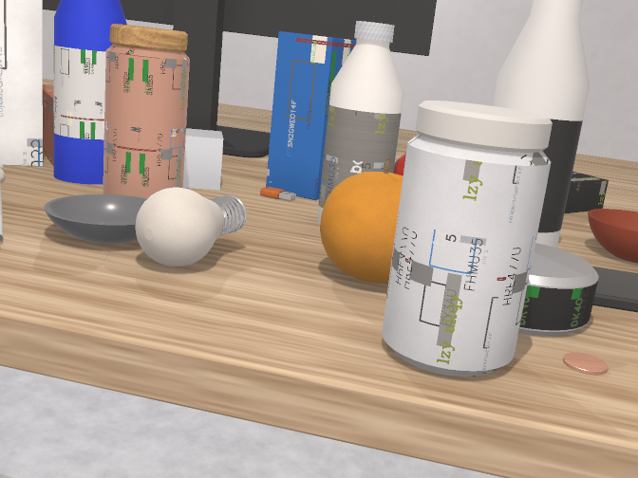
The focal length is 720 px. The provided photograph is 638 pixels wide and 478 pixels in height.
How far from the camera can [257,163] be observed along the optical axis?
2.711 ft

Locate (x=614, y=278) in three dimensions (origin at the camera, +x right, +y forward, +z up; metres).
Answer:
(0.209, 0.498, -0.028)

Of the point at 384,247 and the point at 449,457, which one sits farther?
the point at 384,247

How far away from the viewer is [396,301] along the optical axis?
0.346 meters

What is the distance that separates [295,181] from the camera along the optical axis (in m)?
0.679

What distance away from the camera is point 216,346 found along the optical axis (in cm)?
34.7

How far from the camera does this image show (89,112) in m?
0.624

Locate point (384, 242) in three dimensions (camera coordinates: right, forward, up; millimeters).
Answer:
(39, 425, -2)

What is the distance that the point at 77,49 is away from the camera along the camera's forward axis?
0.609 meters

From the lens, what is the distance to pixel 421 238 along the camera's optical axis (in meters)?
0.327

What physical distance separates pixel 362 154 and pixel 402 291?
23.2 centimetres

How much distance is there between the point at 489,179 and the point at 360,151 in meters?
0.252

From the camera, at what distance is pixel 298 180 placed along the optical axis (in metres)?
0.677

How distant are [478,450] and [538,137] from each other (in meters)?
0.141

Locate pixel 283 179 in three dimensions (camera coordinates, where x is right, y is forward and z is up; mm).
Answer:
(-34, 684, 56)

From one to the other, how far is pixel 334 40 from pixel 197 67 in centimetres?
30.6

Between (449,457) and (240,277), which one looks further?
(240,277)

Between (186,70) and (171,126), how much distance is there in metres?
0.045

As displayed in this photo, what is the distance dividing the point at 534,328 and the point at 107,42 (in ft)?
1.408

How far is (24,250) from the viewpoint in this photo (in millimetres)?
454
